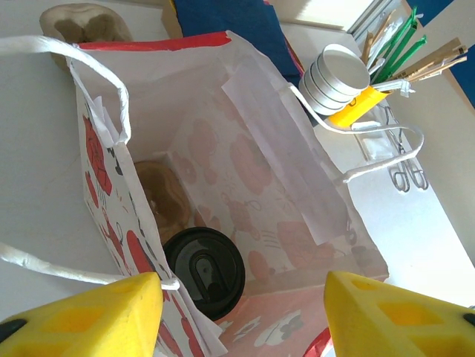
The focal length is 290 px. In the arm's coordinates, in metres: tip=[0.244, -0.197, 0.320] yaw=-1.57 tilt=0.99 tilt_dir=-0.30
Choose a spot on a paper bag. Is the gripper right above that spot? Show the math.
Paper bag: at (260, 157)
Where the gripper would land: (191, 301)
Offset right in the image ≈ 0.063 m
Offset up in the image ≈ 0.119 m
Image right, in the arm's axes = (cos(yaw), sin(yaw)) = (cos(-1.57), sin(-1.57)) = (0.001, -1.000)
Image up, in the arm's axes = (-sin(yaw), cos(yaw)) = (1.000, 0.001)
Move = offset right × image right + offset up × image up = 0.063 × (0.001, -1.000) + 0.119 × (1.000, 0.001) = (0.119, -0.063) m
Goal = tip + move = (0.244, -0.197) + (0.119, -0.063) = (0.363, -0.260) m
Distance to move = √(0.119² + (-0.063)²) = 0.135 m
Lined up (within 0.02 m)? 0.135 ≥ 0.02, so no
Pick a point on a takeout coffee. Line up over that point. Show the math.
Takeout coffee: at (203, 271)
Where the gripper would land: (191, 301)
Offset right in the image ≈ 0.044 m
Offset up in the image ≈ 0.037 m
Image right, in the arm's axes = (cos(yaw), sin(yaw)) = (cos(-1.57), sin(-1.57)) = (0.001, -1.000)
Image up, in the arm's axes = (-sin(yaw), cos(yaw)) = (1.000, 0.001)
Move = offset right × image right + offset up × image up = 0.044 × (0.001, -1.000) + 0.037 × (1.000, 0.001) = (0.037, -0.044) m
Goal = tip + move = (0.244, -0.197) + (0.037, -0.044) = (0.281, -0.241) m
Distance to move = √(0.037² + (-0.044)²) = 0.057 m
Lined up before moving (within 0.02 m)? 0.057 ≥ 0.02, so no
